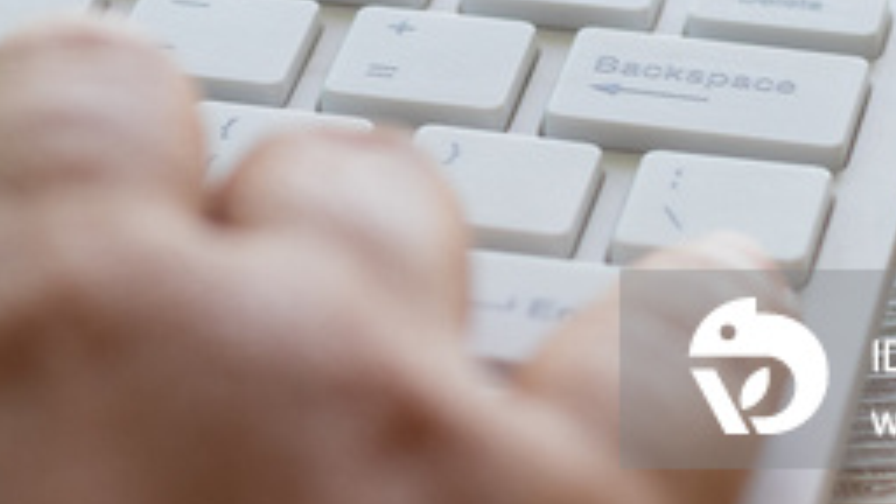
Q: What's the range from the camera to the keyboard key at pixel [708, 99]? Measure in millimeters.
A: ~310 mm.
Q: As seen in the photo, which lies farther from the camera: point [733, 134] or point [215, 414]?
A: Point [733, 134].
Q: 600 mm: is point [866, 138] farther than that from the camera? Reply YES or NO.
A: NO.
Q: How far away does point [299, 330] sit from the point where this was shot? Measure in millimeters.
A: ~229 mm.
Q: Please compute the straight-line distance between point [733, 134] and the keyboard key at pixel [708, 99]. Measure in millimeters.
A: ~5 mm.
